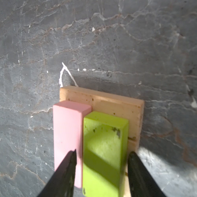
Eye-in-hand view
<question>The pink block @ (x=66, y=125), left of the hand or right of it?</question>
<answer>Left.</answer>
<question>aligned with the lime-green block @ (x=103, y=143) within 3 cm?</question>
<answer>Yes.</answer>
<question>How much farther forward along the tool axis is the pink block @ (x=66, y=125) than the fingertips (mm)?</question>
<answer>17 mm.</answer>
